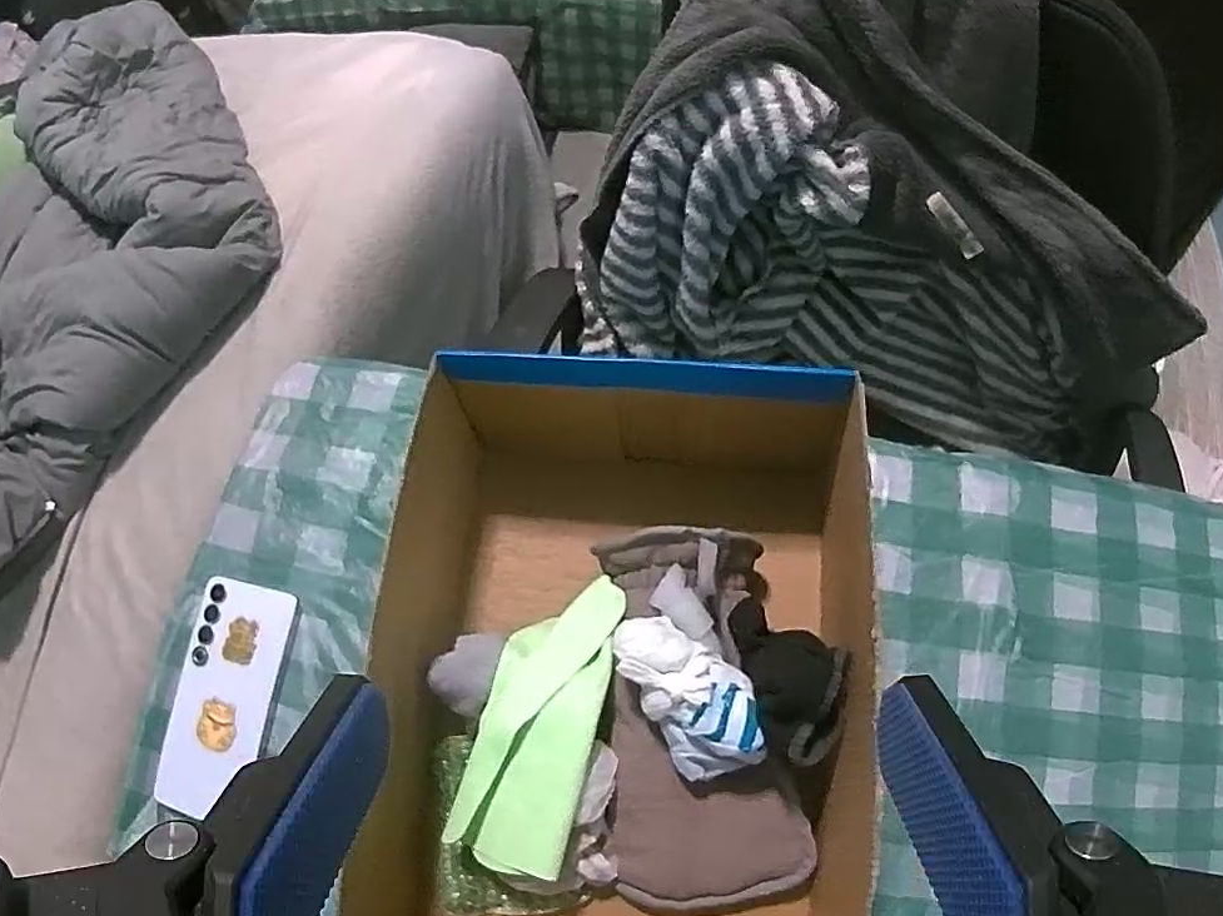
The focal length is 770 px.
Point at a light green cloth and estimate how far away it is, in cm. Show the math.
Position in the image: (541, 737)
Edges: (483, 705), (596, 741)
Apparent size = sqrt((596 - 483)^2 + (741 - 705)^2) = 119 px
Physical size: about 6.0 cm
Distance = focal length * physical size / apparent size = 770 * 6.0 / 119 = 38.8 cm
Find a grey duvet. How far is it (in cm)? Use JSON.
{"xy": [46, 337], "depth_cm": 74.8}
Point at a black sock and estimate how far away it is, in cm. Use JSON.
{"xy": [796, 675], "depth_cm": 34.7}
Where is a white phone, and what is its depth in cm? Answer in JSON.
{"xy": [222, 712], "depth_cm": 42.3}
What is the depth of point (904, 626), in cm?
43.6
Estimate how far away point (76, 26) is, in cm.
84.4
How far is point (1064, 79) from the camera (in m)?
0.474
